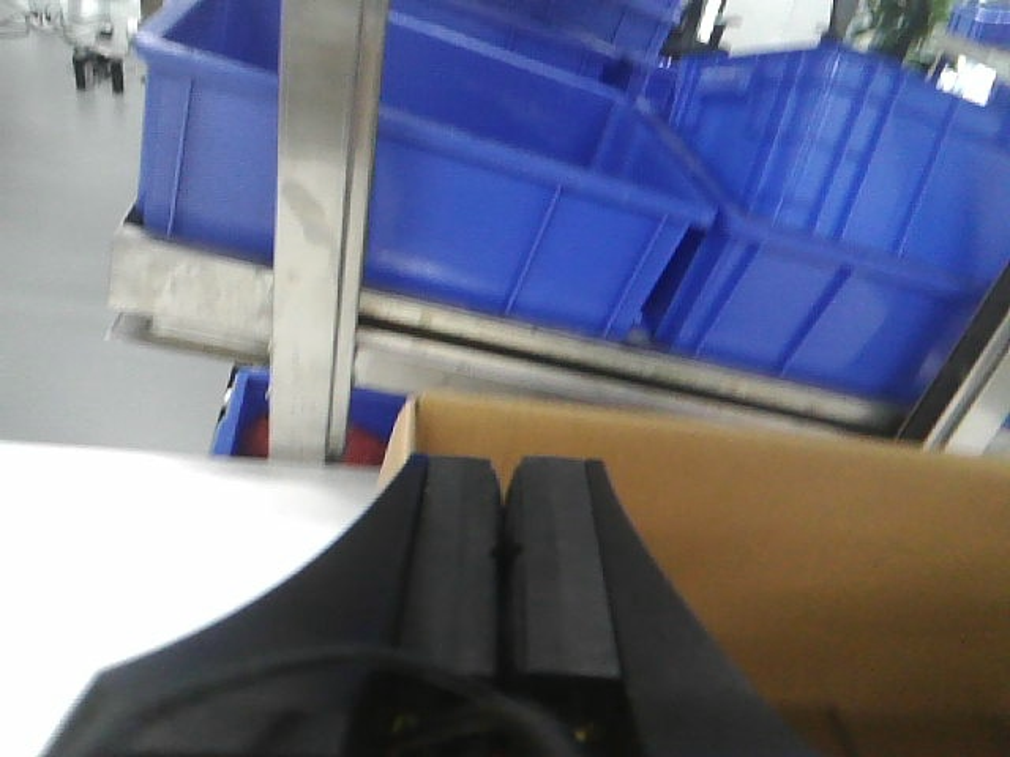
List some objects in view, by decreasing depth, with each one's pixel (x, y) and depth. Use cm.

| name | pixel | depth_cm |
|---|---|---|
| blue plastic crate | [587, 55] | 103.9 |
| blue plastic crate | [748, 295] | 75.2 |
| blue plastic crate | [832, 142] | 70.3 |
| blue plastic crate | [505, 183] | 65.1 |
| metal frame | [310, 314] | 61.5 |
| cardboard box | [862, 589] | 47.6 |

